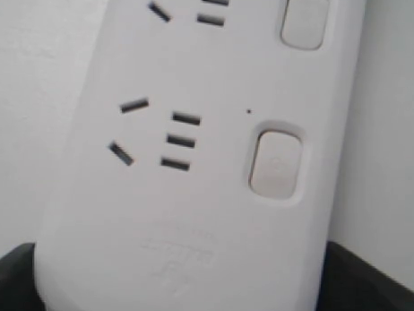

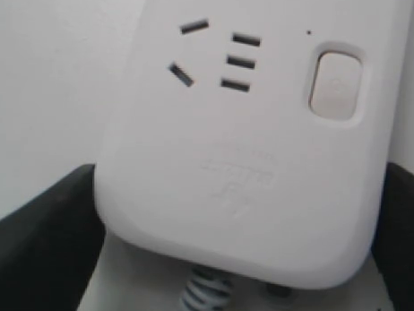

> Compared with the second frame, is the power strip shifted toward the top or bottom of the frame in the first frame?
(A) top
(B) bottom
(B)
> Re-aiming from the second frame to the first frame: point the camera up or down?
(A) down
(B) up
(B)
